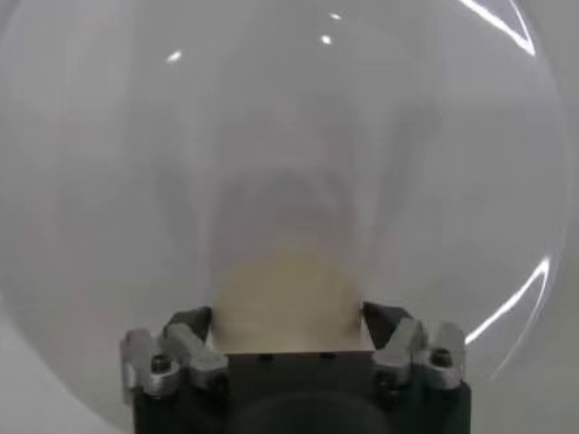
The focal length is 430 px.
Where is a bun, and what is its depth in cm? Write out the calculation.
Position in the image: (287, 300)
Endpoints: (214, 302), (359, 297)
Size in pixels = sqrt((359 - 214)^2 + (302 - 297)^2) = 145 px
Actual size: about 8.0 cm
Distance = focal length * actual size / size in pixels = 430 * 8.0 / 145 = 23.7 cm
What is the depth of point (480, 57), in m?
0.246
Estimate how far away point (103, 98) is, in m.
0.228
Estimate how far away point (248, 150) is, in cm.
24.1
